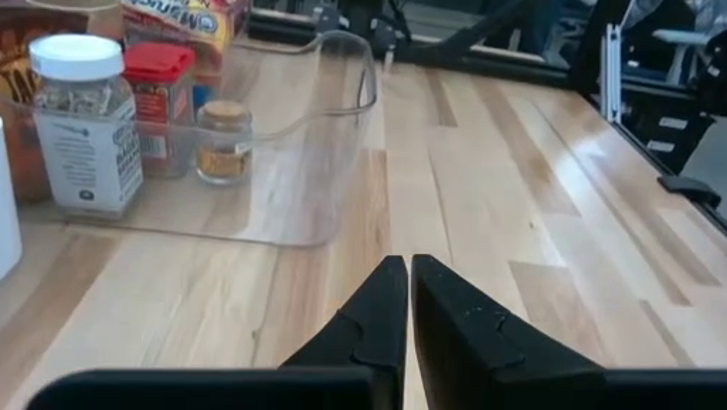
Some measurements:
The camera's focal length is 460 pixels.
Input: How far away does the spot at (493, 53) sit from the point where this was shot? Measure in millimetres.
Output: 737 mm.
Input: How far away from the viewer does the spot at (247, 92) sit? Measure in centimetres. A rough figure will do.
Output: 51 cm.
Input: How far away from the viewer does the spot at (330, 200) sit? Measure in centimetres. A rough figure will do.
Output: 37 cm.
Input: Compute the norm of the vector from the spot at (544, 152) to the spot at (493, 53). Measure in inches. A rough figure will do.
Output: 11 in.
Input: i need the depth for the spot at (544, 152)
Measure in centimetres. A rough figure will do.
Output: 51 cm.
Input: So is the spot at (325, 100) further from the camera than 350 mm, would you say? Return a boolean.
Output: True
